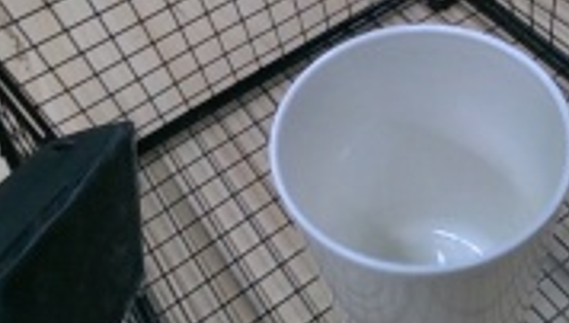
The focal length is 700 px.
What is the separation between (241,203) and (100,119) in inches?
3.55

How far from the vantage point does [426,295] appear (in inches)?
6.11

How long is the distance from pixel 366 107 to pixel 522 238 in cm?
7.1

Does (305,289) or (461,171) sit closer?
(461,171)

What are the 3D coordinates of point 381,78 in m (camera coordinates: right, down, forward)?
(0.028, -0.024, 0.196)

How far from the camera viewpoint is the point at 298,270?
274 mm

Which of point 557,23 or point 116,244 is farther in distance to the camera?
point 557,23

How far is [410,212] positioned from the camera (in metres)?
0.258

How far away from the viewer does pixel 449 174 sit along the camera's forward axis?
237 mm

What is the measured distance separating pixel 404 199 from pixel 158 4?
0.196 metres

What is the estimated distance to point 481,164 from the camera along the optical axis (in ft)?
0.732

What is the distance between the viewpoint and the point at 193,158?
315 mm

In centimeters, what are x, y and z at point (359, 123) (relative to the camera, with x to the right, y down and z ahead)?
(2.3, -1.2, 20.6)

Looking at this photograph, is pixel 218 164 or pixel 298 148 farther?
pixel 218 164

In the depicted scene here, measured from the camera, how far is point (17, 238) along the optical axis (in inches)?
2.66

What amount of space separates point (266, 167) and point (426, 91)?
0.382ft

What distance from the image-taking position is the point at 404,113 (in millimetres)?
209

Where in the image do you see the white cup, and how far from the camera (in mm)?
(426, 196), 251 mm
